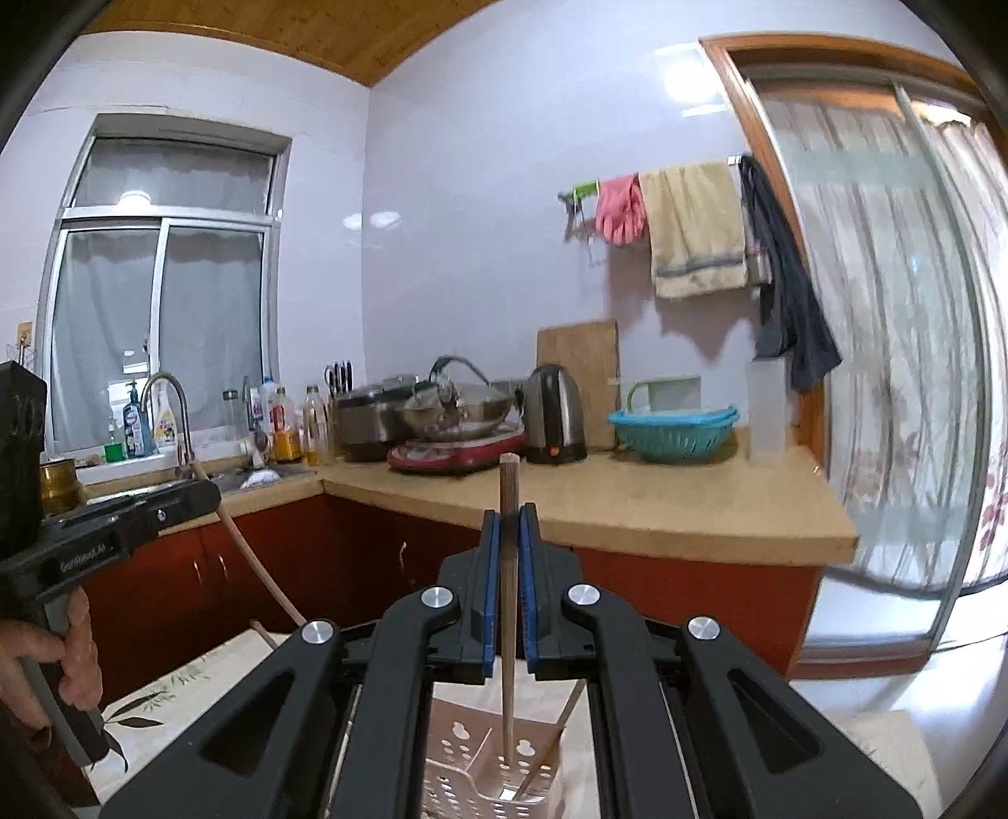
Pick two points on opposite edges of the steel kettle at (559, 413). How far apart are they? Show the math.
Physical size ≈ 13.5 cm
Endpoints: (524, 415), (582, 412)
Size in the image = √((582 − 524)² + (415 − 412)²) = 58 px
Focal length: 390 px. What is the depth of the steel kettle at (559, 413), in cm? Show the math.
Depth = focal length × physical size ÷ size in the image = 390 × 13.5 ÷ 58 = 90.8 cm
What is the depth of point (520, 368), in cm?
122.8
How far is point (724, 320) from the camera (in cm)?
85.7
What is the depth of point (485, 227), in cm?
124.2
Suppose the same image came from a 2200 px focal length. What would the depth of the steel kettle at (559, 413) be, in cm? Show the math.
Depth = focal length × physical size ÷ size in the image = 2200 × 13.5 ÷ 58 = 512.1 cm
